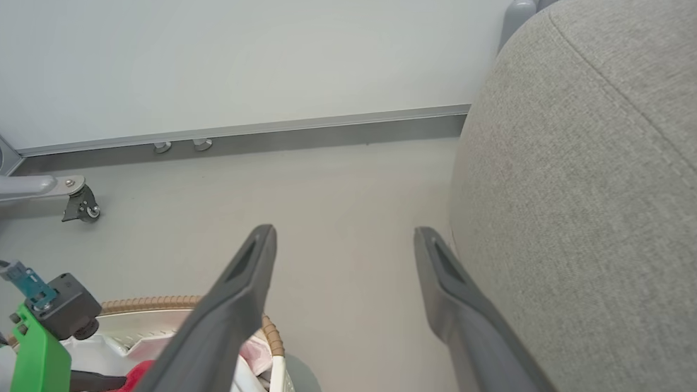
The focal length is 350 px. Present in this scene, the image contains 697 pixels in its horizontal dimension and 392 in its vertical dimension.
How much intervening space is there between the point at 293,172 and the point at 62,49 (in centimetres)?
41.5

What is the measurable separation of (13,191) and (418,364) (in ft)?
2.369

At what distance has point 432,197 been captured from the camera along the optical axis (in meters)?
0.558

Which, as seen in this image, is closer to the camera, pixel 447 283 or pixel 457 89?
pixel 447 283

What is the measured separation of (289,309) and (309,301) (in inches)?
1.11

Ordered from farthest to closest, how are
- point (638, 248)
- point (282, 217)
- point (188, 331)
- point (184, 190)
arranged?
point (184, 190) → point (282, 217) → point (638, 248) → point (188, 331)

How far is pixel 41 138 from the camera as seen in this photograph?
64.4 centimetres

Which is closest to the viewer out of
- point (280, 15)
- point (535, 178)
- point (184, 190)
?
point (535, 178)

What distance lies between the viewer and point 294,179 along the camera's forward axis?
62.5 centimetres

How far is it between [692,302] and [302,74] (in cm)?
53.2

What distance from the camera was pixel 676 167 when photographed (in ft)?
0.444

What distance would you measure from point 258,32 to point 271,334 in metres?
0.428

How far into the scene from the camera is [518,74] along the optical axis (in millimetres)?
237

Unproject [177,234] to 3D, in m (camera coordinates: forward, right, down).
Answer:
(0.567, -0.286, 0.066)

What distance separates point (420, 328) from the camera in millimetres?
420

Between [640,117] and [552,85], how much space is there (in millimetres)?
58

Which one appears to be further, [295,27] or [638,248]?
[295,27]

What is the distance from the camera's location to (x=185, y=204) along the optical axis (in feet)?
2.011

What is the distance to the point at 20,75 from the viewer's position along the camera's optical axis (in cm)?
55.0

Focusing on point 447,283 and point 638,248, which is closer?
point 447,283

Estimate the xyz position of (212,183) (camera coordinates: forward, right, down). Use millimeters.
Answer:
(643, -256, -22)

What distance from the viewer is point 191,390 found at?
5.8 centimetres

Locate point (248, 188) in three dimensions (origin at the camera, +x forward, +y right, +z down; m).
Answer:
(0.623, -0.181, -0.012)
